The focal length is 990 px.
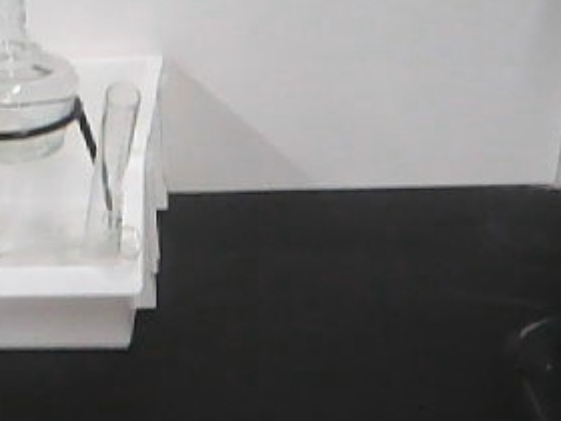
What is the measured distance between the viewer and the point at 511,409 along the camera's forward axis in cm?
55.1

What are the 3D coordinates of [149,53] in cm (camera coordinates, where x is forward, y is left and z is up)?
(72.6, 9.5, 11.5)

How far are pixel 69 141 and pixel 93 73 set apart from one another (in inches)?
2.33

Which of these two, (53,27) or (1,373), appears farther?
(53,27)

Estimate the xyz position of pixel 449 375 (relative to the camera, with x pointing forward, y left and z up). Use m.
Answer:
(0.576, -0.095, -0.094)

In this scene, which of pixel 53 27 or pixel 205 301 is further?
pixel 53 27

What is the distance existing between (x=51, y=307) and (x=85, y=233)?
9.2 centimetres

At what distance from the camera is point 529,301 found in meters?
0.646

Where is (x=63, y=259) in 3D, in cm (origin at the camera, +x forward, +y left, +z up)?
(63.9, 14.1, -3.2)

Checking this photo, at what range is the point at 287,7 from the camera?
71.7cm

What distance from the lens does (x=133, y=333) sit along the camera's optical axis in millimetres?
600

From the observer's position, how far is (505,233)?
72.0 centimetres

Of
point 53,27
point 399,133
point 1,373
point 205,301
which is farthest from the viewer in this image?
point 399,133

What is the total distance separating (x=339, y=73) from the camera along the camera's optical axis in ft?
2.438

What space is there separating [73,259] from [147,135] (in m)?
0.103

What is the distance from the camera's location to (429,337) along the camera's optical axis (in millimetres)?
609

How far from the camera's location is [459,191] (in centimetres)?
78.1

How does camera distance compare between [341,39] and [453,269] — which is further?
[341,39]

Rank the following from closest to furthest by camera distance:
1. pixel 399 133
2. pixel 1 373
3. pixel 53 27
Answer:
pixel 1 373 → pixel 53 27 → pixel 399 133

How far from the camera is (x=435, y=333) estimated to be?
0.611 m

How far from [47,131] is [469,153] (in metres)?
0.348

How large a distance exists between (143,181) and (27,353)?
0.126 meters

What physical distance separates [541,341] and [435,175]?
0.210 metres
